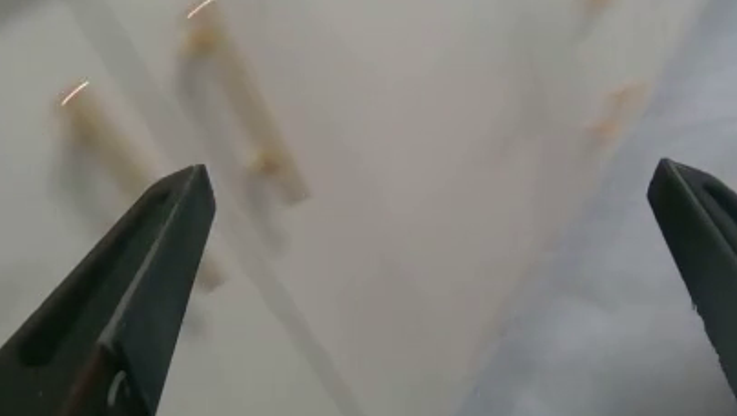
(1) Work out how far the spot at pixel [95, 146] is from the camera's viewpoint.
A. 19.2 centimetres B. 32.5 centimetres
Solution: B. 32.5 centimetres
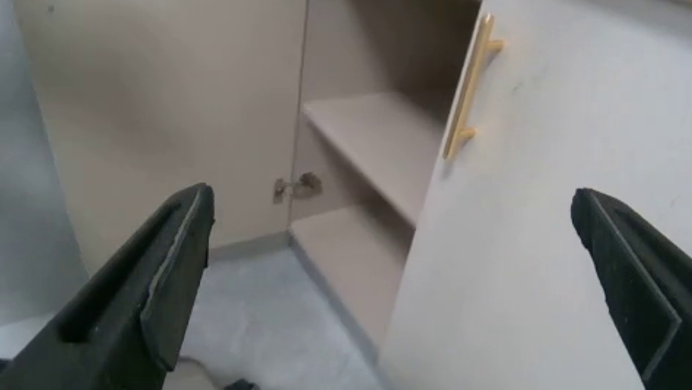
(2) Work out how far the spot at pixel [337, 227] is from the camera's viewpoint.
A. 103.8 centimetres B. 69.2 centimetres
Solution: A. 103.8 centimetres
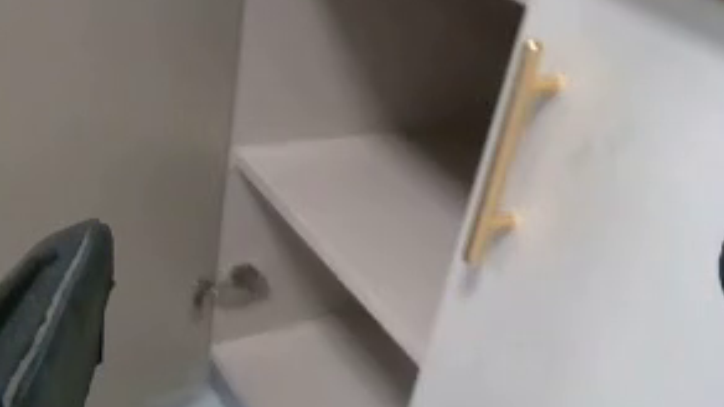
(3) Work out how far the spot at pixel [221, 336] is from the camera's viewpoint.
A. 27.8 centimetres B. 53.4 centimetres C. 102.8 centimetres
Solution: C. 102.8 centimetres
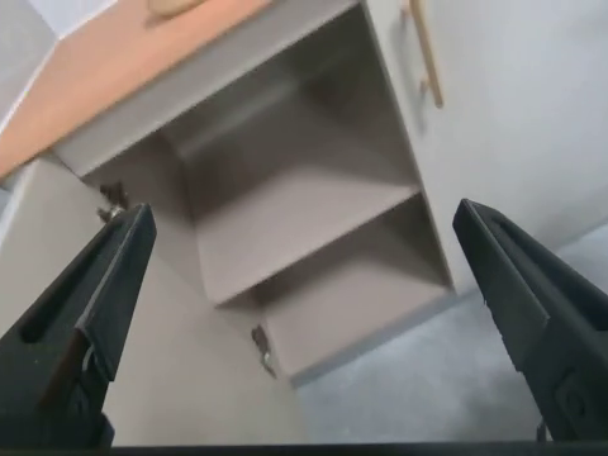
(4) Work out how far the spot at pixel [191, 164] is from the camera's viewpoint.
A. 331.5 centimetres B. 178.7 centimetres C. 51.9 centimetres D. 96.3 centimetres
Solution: D. 96.3 centimetres
